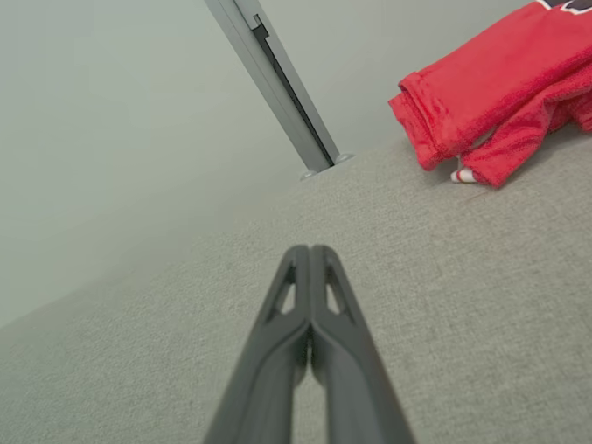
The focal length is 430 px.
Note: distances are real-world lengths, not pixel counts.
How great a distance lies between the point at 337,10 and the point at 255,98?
0.183m

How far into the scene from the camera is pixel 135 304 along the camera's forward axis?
0.410 m

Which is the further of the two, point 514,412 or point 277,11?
point 277,11

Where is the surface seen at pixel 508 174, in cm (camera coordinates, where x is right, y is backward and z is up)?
(13.6, -26.8, 3.1)

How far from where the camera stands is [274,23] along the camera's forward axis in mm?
643

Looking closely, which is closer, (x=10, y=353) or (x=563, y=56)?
(x=563, y=56)

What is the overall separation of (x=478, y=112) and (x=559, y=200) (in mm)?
81

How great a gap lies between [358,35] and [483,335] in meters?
0.557

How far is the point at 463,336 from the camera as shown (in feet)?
0.669

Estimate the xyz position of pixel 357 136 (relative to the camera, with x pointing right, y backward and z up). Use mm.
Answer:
(104, -733, 147)

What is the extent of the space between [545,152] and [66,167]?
0.787 m

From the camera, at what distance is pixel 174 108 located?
0.725 meters

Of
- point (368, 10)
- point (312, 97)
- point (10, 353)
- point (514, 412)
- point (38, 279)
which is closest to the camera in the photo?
point (514, 412)

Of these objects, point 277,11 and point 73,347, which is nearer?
point 73,347

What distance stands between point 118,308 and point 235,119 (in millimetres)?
405

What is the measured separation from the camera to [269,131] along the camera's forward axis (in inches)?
28.99

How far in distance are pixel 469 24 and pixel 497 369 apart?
23.15 inches

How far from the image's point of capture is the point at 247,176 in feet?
2.577

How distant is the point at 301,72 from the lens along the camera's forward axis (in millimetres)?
680

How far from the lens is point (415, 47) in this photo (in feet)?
2.117

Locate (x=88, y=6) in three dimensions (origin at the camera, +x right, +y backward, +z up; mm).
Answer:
(-307, -647, 320)

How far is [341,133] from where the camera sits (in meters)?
0.733

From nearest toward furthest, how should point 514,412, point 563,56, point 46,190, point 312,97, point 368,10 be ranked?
point 514,412
point 563,56
point 368,10
point 312,97
point 46,190
